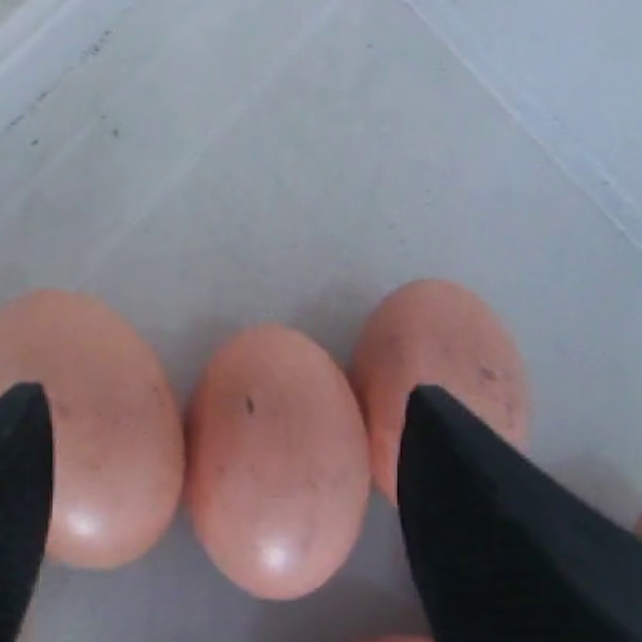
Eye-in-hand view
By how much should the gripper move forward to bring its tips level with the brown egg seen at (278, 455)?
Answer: 3.5 centimeters.
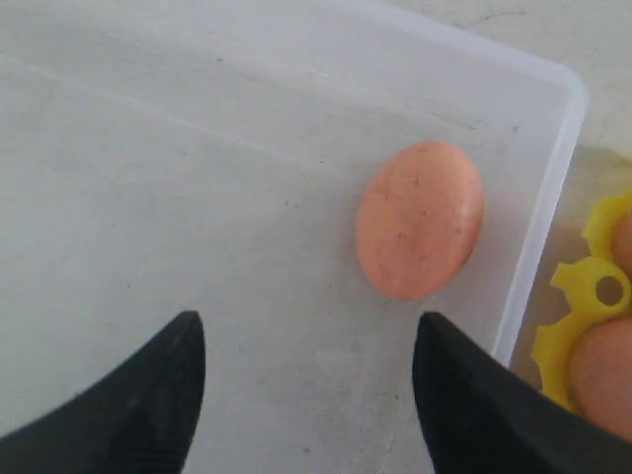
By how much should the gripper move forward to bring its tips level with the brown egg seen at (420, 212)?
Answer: 5.1 centimeters.
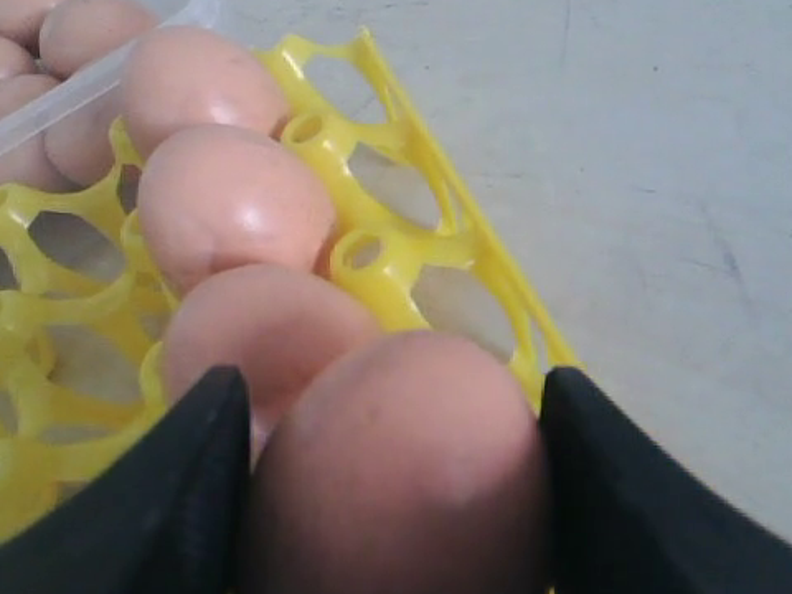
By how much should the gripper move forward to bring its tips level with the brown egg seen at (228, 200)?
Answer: 6.1 centimeters.
